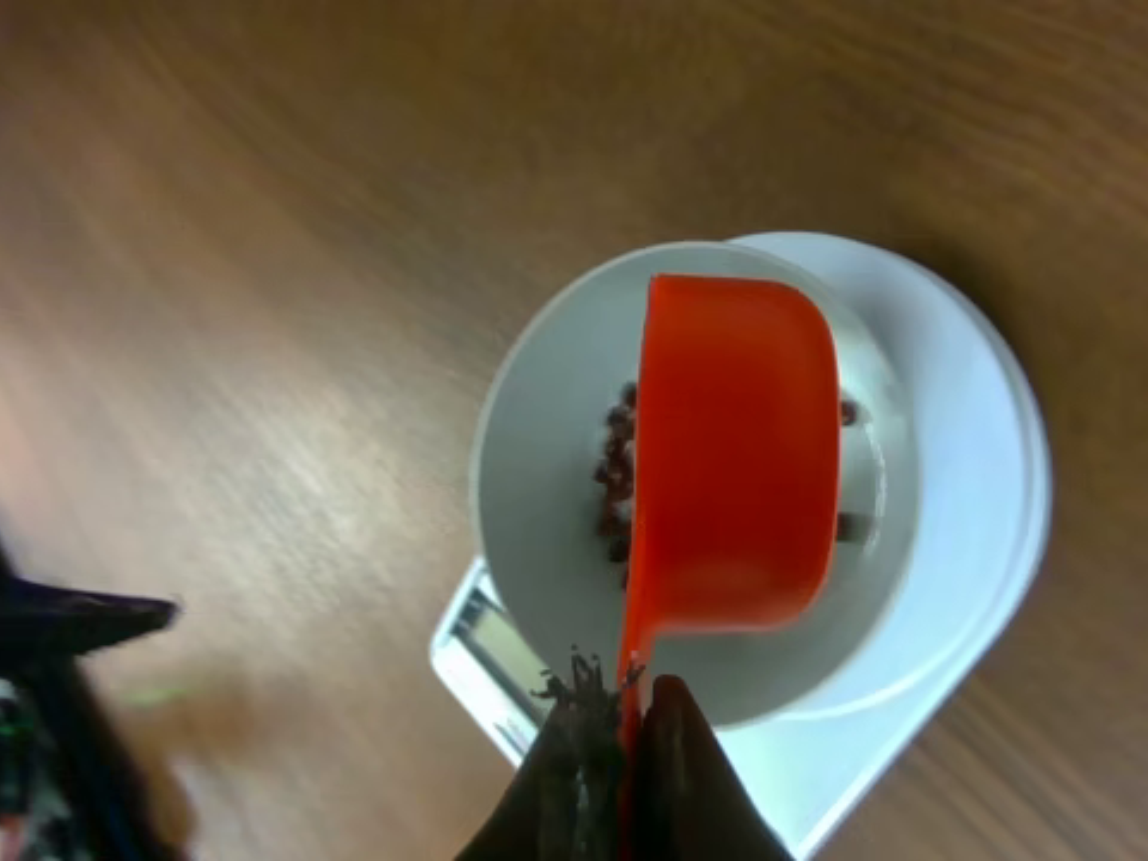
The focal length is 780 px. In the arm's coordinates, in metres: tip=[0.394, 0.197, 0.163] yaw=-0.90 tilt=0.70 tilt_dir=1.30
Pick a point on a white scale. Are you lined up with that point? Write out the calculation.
White scale: at (814, 756)
Spot straight below the gripper: (829, 621)
Gap right in the picture: about -0.016 m
Gap up in the picture: about -0.046 m
Picture right, in the arm's axes = (cos(yaw), sin(yaw)) = (cos(-0.90), sin(-0.90)) = (0.622, -0.783)
Picture up, in the arm's axes = (-sin(yaw), cos(yaw)) = (0.783, 0.622)
Move = gap right * picture right + gap up * picture up = -0.016 * (0.622, -0.783) + (-0.046) * (0.783, 0.622) = (-0.046, -0.016) m
Target = tip + move = (0.394, 0.197) + (-0.046, -0.016) = (0.348, 0.181) m
Distance to move = sqrt((-0.046)^2 + (-0.016)^2) = 0.049 m
Lined up (within 0.02 m)? 0.049 >= 0.02, so no
